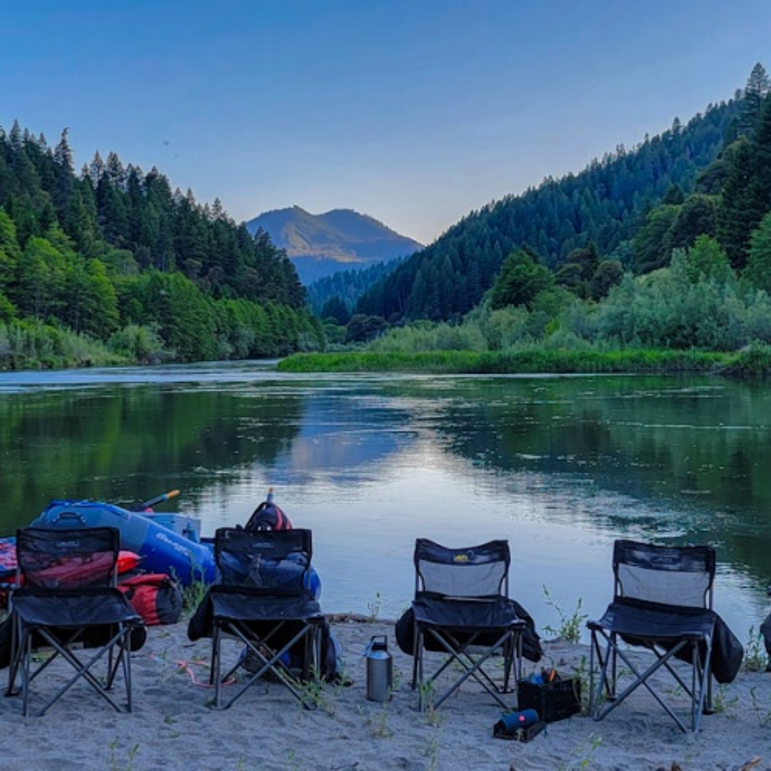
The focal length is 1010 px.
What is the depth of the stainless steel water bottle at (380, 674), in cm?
522.3
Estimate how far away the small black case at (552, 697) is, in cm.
496.5
